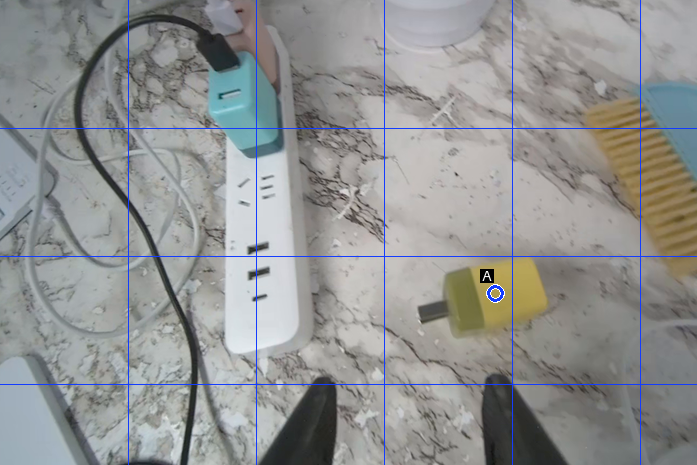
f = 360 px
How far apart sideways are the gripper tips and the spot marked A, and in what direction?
4.4cm to the right
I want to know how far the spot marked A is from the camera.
17.0cm
